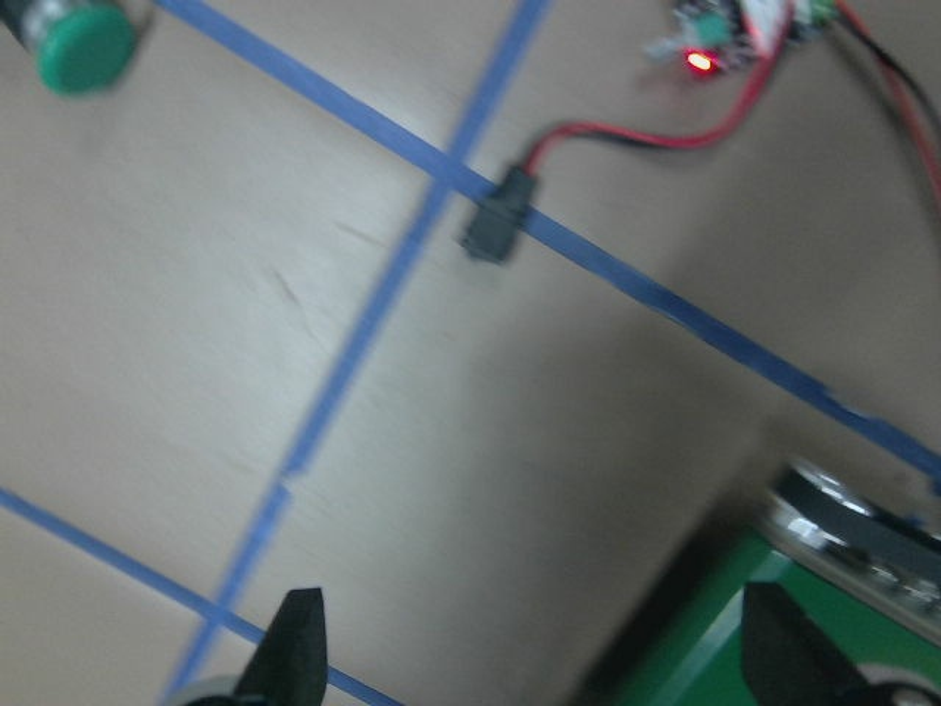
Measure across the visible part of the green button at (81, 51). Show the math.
Real span ≈ 3.8 cm
Edge pixels: (39, 73), (131, 27)
Span in the image = √((131 − 39)² + (73 − 27)²) = 103 px
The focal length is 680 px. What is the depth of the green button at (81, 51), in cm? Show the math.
Depth = focal length × real span / span in the image = 680 × 3.8 / 103 = 25.1 cm
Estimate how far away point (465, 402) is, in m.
0.295
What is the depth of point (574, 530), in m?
0.305
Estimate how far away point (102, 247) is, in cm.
28.8
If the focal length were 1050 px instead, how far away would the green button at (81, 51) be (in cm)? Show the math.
Depth = focal length × real span / span in the image = 1050 × 3.8 / 103 = 38.7 cm
